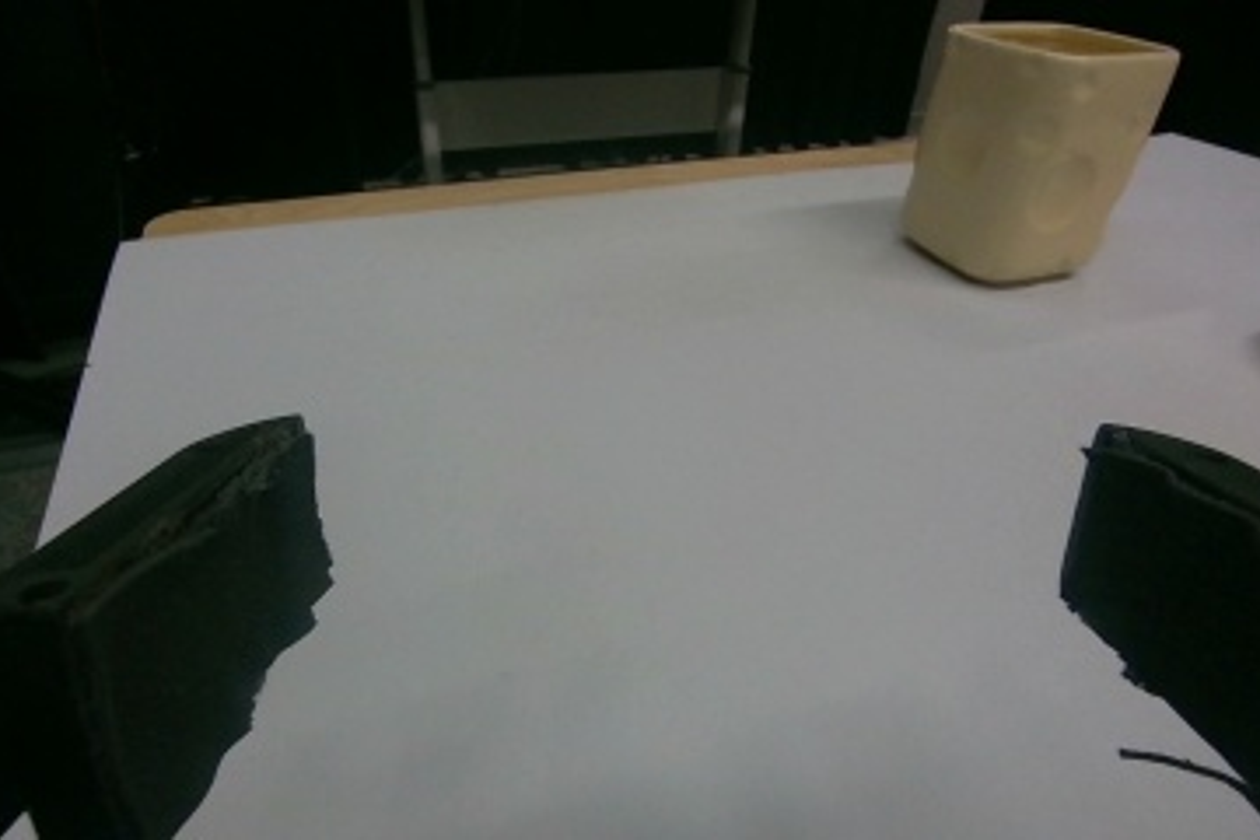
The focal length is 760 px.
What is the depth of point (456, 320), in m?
0.34
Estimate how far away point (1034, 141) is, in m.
0.34
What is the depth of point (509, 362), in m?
0.31
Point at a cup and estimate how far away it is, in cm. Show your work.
Pixel: (1048, 89)
Endpoints: (924, 117), (1124, 179)
Size in pixels = sqrt((1124 - 924)^2 + (179 - 117)^2) = 209 px
True size: about 9.9 cm
Distance from the camera = focal length * true size / size in pixels = 760 * 9.9 / 209 = 36.0 cm
